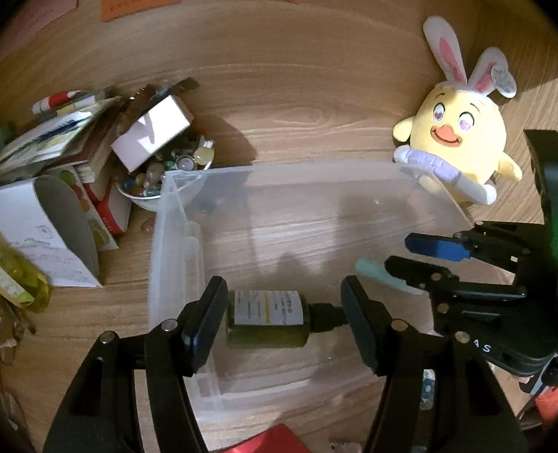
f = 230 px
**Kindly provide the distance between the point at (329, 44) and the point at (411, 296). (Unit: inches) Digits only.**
11.5

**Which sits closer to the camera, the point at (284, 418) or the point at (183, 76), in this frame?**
point at (284, 418)

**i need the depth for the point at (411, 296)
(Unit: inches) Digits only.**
7.6

